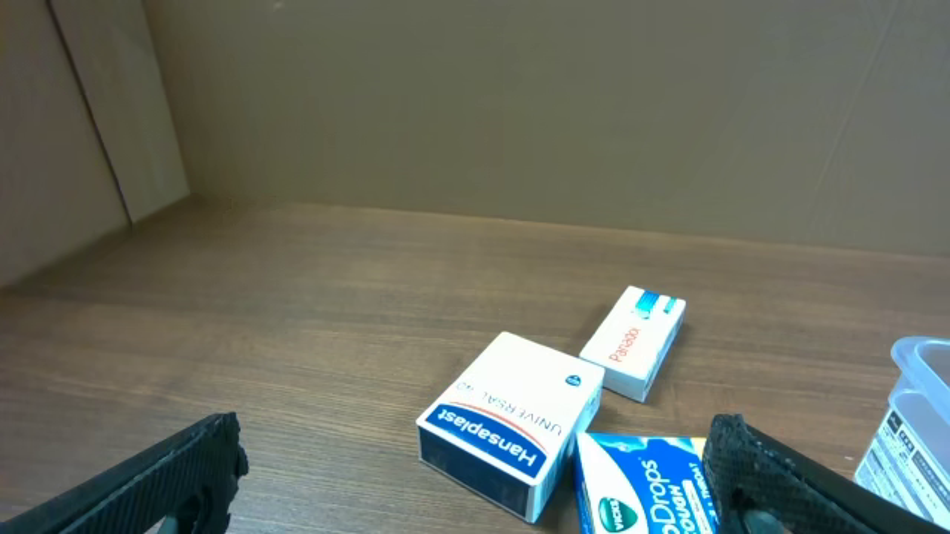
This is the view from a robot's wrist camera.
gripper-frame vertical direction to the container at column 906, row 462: Down.
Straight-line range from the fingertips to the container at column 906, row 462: 25.4 centimeters.
